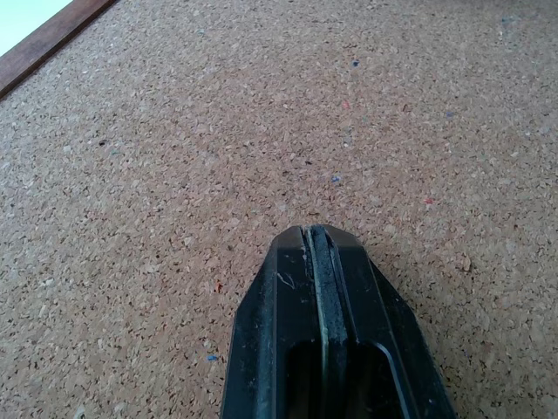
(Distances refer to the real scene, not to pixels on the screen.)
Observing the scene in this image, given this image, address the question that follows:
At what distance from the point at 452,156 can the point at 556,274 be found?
0.162 feet

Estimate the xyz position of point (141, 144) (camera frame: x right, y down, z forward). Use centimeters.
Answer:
(-5.3, -2.6, 13.3)

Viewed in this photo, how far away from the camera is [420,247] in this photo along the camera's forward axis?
10.8 cm

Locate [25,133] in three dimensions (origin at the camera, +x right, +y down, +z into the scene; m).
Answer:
(-0.103, -0.031, 0.138)

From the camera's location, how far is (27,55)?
0.160 m

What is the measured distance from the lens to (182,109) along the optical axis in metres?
0.141

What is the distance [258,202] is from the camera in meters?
0.119

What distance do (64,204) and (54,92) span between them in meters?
0.062

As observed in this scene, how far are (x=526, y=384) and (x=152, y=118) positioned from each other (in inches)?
5.98

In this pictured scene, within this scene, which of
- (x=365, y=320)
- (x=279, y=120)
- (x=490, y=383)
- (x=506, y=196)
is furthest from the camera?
(x=279, y=120)

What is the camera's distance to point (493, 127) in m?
0.131

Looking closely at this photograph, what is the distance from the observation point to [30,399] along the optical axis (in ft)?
0.300

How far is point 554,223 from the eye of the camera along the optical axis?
0.111 m

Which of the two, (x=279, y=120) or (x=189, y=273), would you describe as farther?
(x=279, y=120)

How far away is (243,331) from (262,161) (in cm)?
7.5

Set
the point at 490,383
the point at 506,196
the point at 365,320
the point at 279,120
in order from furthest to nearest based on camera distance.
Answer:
the point at 279,120, the point at 506,196, the point at 490,383, the point at 365,320

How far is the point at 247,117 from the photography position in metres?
0.138

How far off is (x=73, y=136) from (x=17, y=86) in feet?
0.151

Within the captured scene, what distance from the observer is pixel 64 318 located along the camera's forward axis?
0.102m

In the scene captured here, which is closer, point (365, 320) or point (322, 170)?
point (365, 320)

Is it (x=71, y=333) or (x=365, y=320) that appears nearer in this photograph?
(x=365, y=320)

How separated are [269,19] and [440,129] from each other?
3.90 inches

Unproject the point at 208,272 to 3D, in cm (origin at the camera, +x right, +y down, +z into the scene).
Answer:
(-2.2, 1.9, 10.7)
